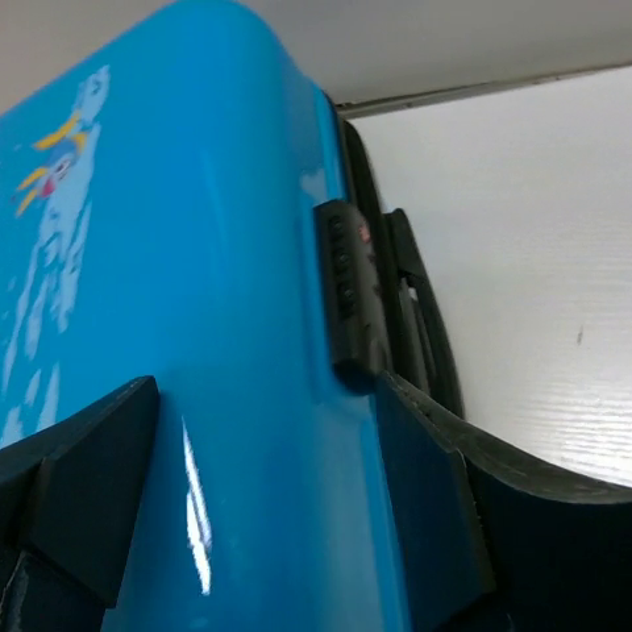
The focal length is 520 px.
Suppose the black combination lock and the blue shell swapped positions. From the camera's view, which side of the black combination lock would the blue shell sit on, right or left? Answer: right
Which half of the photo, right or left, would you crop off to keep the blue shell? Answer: right
